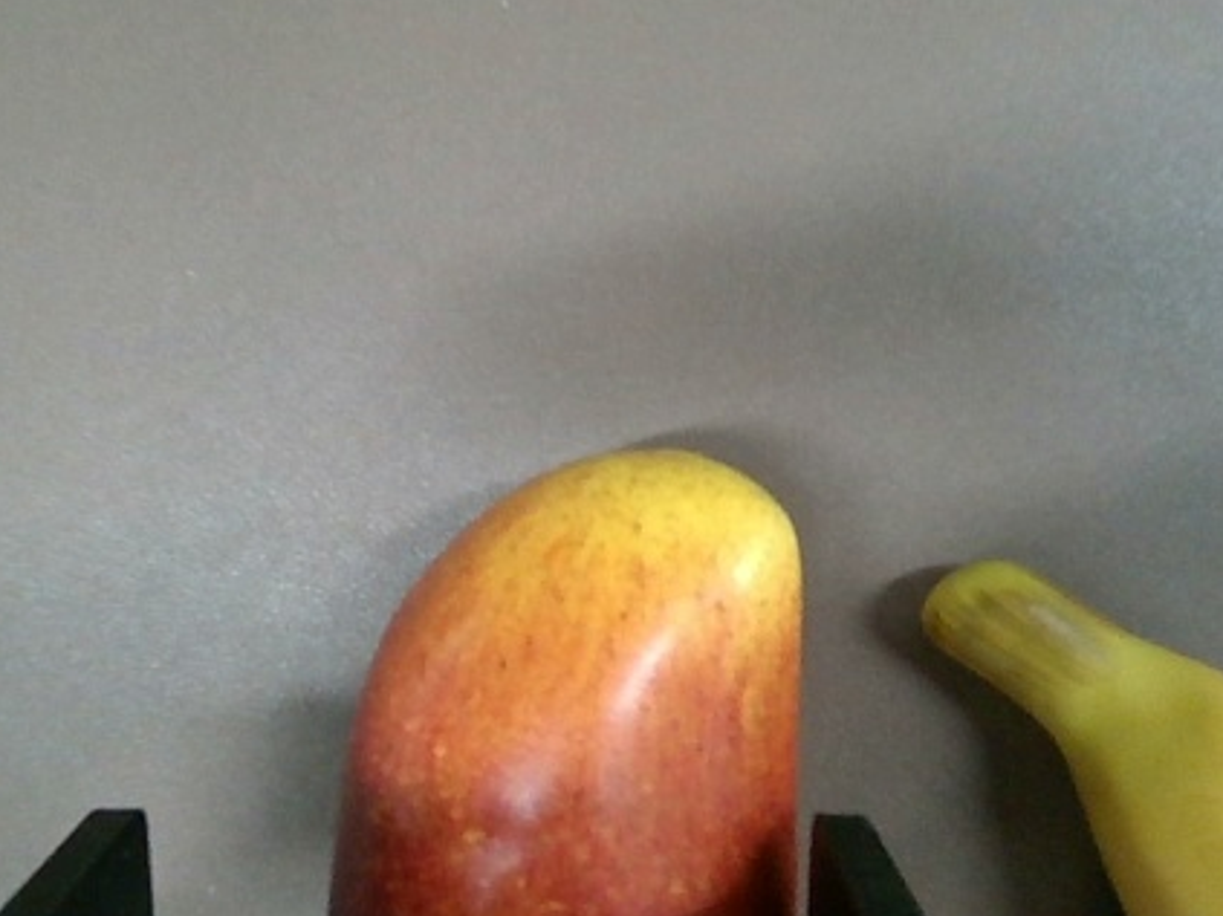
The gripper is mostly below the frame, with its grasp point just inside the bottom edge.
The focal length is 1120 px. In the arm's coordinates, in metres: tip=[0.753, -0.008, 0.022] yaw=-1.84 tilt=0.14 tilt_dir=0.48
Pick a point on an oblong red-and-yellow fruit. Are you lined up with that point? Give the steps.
Oblong red-and-yellow fruit: at (571, 819)
Going straight down, the gripper lands at: (479, 874)
Error right in the image: about 0.016 m
Error up in the image: about 0.018 m
Image right, in the arm's axes = (cos(yaw), sin(yaw)) = (cos(-1.84), sin(-1.84)) = (-0.266, -0.964)
Image up, in the arm's axes = (-sin(yaw), cos(yaw)) = (0.964, -0.266)
Move = error right * image right + error up * image up = 0.016 * (-0.266, -0.964) + 0.018 * (0.964, -0.266) = (0.013, -0.020) m
Goal = tip + move = (0.753, -0.008) + (0.013, -0.020) = (0.766, -0.028) m
Length of the move = sqrt(0.013^2 + (-0.020)^2) = 0.024 m
Lined up (within 0.02 m)? 0.024 >= 0.02, so no
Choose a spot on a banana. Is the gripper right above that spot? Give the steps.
Banana: at (1221, 830)
Going straight down, the gripper lands at: (479, 874)
Error right in the image: about 0.102 m
Error up in the image: about 0.010 m
Image right, in the arm's axes = (cos(yaw), sin(yaw)) = (cos(-1.84), sin(-1.84)) = (-0.266, -0.964)
Image up, in the arm's axes = (-sin(yaw), cos(yaw)) = (0.964, -0.266)
Move = error right * image right + error up * image up = 0.102 * (-0.266, -0.964) + 0.010 * (0.964, -0.266) = (-0.017, -0.101) m
Goal = tip + move = (0.753, -0.008) + (-0.017, -0.101) = (0.736, -0.109) m
Length of the move = sqrt((-0.017)^2 + (-0.101)^2) = 0.102 m
Lined up (within 0.02 m)? 0.102 >= 0.02, so no
